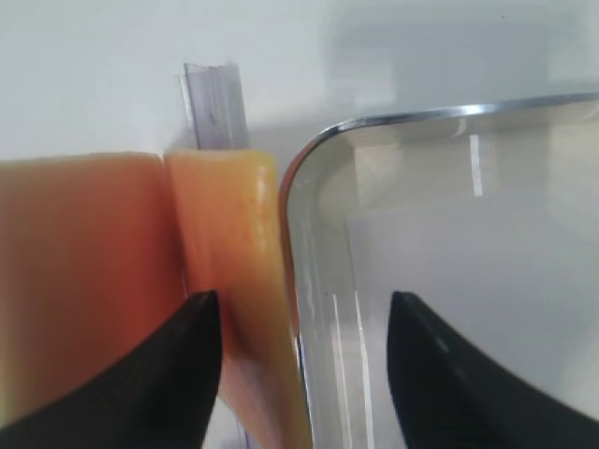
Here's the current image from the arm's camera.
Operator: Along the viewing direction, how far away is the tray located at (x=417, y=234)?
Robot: Around 0.174 m
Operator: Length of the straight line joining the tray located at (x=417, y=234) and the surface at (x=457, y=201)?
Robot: Around 0.019 m
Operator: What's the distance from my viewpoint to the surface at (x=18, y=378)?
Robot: Around 0.093 m
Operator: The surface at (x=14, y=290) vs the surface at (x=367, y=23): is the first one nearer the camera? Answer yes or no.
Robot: Yes
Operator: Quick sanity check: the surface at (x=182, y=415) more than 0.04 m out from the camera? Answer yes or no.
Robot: Yes
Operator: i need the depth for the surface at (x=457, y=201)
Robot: Around 0.169 m
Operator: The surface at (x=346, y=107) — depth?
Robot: Around 0.165 m
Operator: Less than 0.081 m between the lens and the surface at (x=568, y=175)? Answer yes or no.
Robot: No
